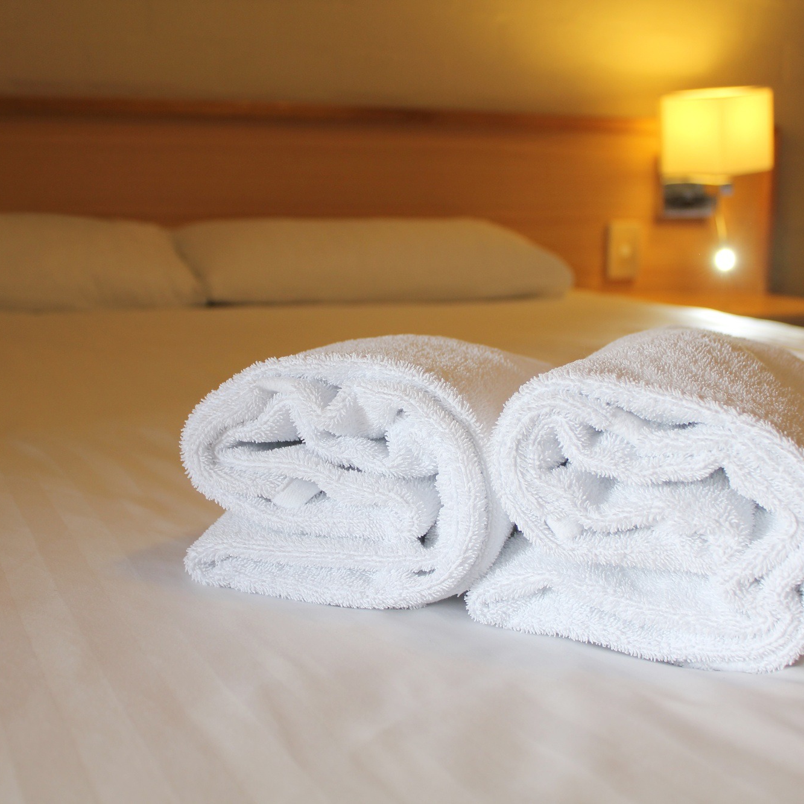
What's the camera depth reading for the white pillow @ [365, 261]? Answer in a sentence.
From where the picture was taken, the white pillow @ [365, 261] is about 7.0 feet away.

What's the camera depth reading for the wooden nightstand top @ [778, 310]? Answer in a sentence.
From where the picture was taken, the wooden nightstand top @ [778, 310] is about 7.9 feet away.

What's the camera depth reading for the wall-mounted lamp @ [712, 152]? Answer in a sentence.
From where the picture was taken, the wall-mounted lamp @ [712, 152] is about 8.3 feet away.

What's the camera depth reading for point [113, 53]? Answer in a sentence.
From where the picture was taken, point [113, 53] is about 7.6 feet away.

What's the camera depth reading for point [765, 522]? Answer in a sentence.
From where the picture was taken, point [765, 522] is about 3.5 feet away.

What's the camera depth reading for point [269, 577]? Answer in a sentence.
From where the picture was taken, point [269, 577] is about 3.7 feet away.

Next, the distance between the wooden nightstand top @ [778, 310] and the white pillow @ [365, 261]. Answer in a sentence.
Between the wooden nightstand top @ [778, 310] and the white pillow @ [365, 261], the distance is 2.6 feet.

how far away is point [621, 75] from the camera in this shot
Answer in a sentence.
From where the picture was taken, point [621, 75] is about 8.6 feet away.

